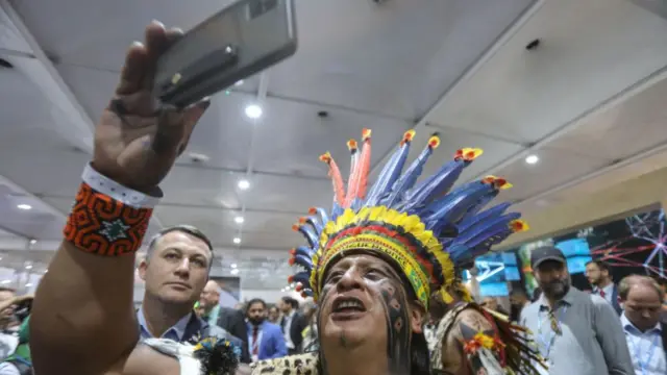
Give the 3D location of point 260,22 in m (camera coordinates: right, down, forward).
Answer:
(-0.10, -0.23, 0.57)

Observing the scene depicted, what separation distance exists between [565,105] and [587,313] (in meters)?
1.95

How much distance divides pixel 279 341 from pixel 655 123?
459 centimetres

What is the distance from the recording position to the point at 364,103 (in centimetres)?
360

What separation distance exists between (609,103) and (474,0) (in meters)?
2.09

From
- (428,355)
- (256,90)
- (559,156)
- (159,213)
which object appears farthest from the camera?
(159,213)

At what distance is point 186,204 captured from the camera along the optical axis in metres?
6.46

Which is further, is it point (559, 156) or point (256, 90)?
point (559, 156)

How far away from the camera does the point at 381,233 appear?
4.74 feet

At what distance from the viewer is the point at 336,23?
2674 millimetres

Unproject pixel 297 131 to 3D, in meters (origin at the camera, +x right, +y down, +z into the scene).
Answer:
(-0.37, -0.57, 4.10)

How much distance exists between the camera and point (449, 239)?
158cm

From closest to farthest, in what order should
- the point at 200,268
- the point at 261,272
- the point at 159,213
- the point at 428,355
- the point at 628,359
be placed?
the point at 428,355 < the point at 200,268 < the point at 628,359 < the point at 159,213 < the point at 261,272

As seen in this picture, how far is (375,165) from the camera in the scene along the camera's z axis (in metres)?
4.91

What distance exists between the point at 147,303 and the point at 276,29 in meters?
1.44

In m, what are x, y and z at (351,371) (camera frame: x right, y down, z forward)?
(0.05, 0.52, 1.14)

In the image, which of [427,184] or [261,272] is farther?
[261,272]

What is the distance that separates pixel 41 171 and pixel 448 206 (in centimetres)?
532

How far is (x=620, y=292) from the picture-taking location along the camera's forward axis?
3.25 meters

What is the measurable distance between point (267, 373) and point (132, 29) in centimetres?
239

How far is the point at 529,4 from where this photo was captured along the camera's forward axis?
8.38ft

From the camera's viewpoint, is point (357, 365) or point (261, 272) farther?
point (261, 272)

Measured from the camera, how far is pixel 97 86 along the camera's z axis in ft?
10.6
